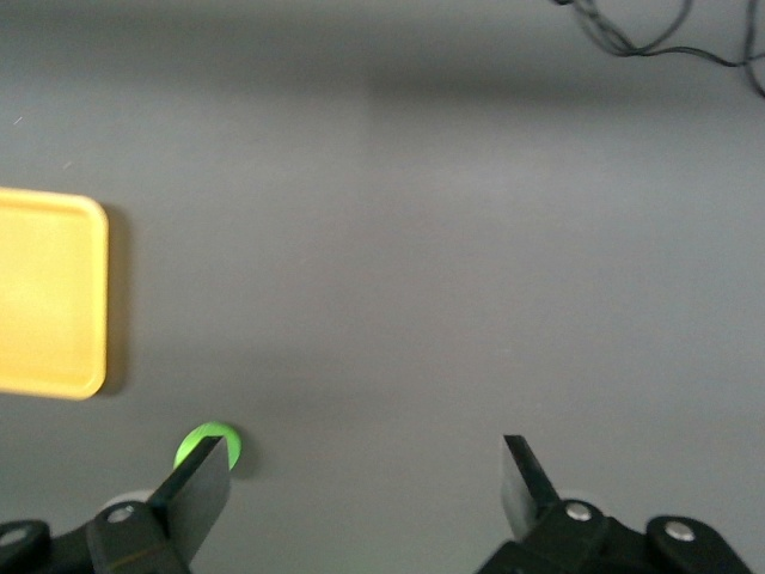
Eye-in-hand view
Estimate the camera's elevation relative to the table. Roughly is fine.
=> 60 cm.
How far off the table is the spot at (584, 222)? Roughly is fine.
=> 0 cm.
